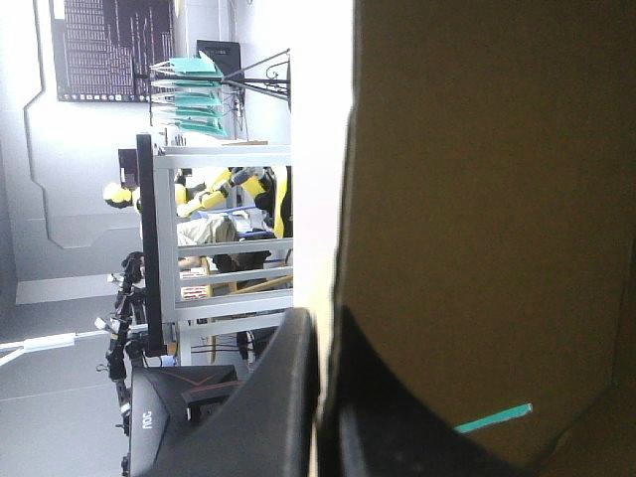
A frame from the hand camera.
Of the surface at [199, 67] and the surface at [312, 319], the one nearer the lens is the surface at [312, 319].
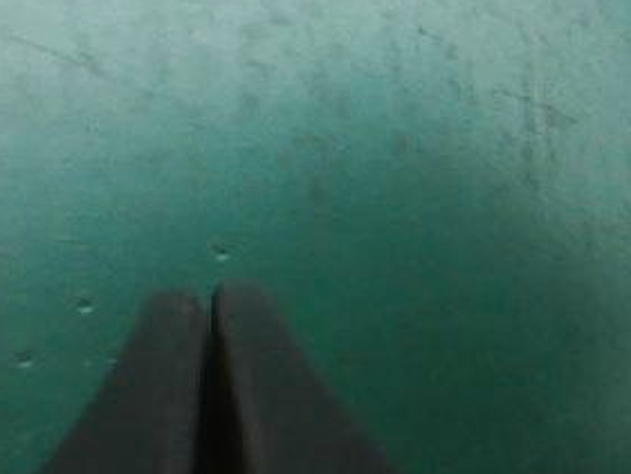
Of the surface at [569, 73] and the surface at [14, 61], the one nearer the lens is the surface at [14, 61].
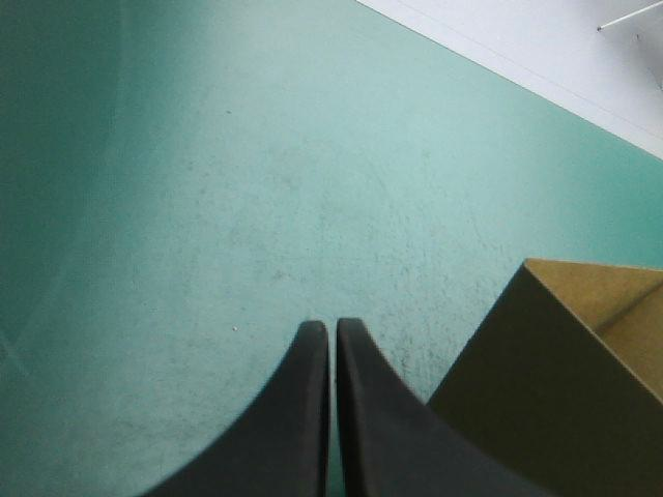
Of the surface at [184, 406] and the surface at [350, 132], the one nearer the lens is the surface at [184, 406].
